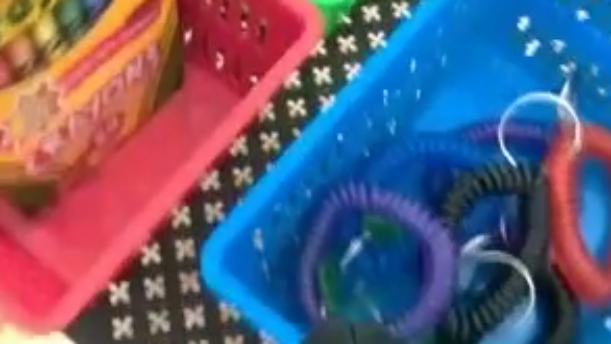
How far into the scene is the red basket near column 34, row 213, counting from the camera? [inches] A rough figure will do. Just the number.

8

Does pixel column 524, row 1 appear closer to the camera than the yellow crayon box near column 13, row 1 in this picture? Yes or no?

no

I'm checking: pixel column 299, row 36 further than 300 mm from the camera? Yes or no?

no

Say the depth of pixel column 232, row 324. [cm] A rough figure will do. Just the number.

21

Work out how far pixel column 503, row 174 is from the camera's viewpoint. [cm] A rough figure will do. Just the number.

20

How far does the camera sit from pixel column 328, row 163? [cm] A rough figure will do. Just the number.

19

